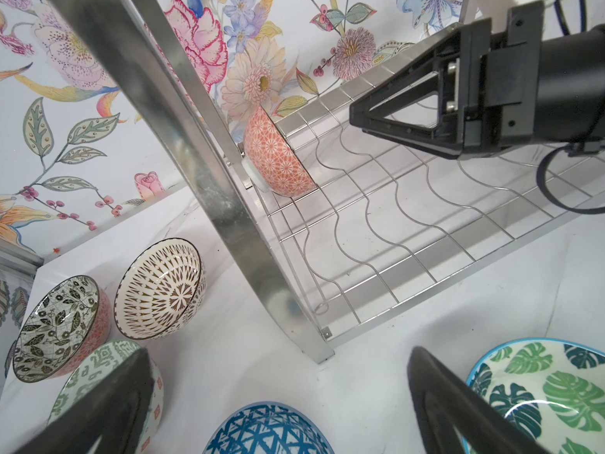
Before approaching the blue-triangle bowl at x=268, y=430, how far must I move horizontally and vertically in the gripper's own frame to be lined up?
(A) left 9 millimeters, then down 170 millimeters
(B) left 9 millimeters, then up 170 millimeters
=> A
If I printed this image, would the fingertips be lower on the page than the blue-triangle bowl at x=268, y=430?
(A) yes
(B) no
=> B
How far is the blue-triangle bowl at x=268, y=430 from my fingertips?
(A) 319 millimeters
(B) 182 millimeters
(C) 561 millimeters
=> B
